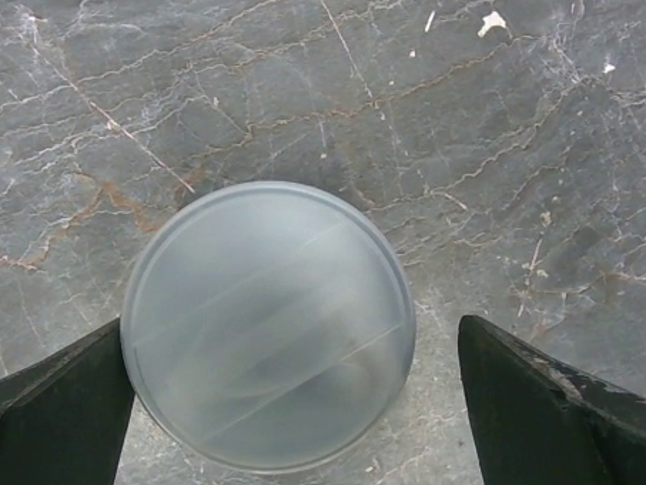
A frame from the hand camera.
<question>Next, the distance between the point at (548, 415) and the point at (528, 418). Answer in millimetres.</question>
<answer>approximately 9 mm</answer>
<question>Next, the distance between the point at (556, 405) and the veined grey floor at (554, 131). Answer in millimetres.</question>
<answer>approximately 140 mm</answer>
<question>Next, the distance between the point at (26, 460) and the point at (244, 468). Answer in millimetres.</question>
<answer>approximately 53 mm</answer>
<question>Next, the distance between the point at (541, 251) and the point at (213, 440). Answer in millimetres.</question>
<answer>approximately 137 mm</answer>
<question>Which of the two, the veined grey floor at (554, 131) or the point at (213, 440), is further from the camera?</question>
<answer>the veined grey floor at (554, 131)</answer>
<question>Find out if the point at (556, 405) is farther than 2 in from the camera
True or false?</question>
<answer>true</answer>
